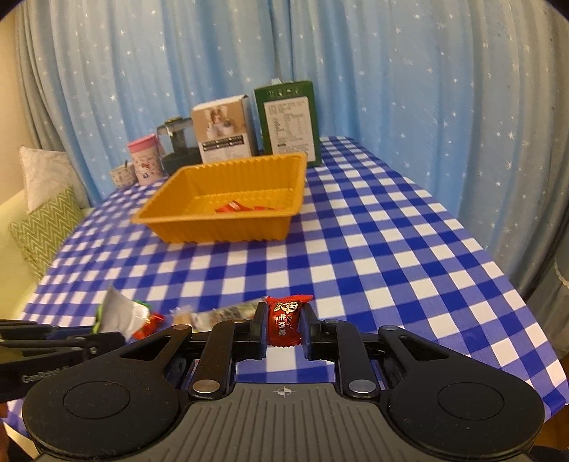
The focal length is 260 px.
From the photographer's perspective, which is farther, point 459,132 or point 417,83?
point 459,132

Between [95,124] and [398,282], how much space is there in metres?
1.43

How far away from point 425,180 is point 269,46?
2.343 ft

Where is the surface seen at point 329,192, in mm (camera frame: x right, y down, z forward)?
(84, -99, 485)

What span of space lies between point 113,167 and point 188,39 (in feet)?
2.49

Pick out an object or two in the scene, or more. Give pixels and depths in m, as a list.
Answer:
- small red candy (283, 325): 0.128 m

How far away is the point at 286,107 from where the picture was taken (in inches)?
20.17

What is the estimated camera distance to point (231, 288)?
0.32 meters

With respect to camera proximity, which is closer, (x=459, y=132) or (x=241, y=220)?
(x=241, y=220)

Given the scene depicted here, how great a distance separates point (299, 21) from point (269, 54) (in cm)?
15.4

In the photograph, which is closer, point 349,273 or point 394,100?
point 349,273

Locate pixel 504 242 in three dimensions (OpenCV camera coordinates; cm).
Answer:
(93.8, -1.4, 84.4)

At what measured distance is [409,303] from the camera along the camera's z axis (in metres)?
0.26

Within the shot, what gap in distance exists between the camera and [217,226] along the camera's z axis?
0.37 meters

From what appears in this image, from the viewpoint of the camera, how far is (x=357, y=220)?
0.40m

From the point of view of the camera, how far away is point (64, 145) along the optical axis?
1.02 m

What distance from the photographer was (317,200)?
468 millimetres

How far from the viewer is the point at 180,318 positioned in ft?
0.91
